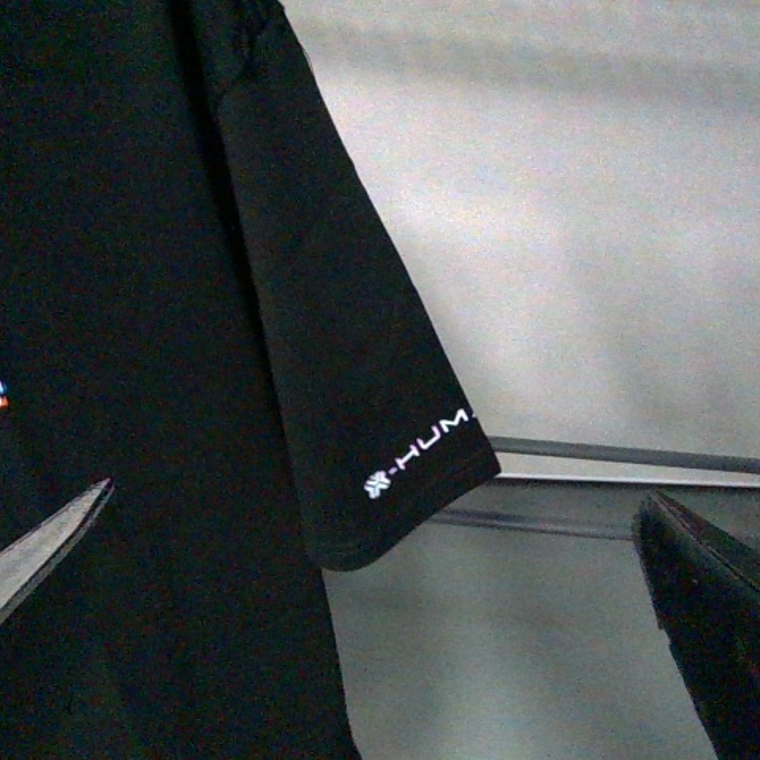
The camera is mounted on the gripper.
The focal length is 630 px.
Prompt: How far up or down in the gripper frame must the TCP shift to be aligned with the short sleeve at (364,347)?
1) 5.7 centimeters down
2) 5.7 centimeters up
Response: 1

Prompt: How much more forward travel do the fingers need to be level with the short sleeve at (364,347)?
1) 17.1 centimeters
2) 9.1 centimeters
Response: 1

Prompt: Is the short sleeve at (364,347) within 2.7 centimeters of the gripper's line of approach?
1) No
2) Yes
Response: 1

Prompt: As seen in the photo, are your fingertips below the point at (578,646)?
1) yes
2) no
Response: 2

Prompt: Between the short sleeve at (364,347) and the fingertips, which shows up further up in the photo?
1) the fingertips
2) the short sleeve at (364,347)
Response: 2

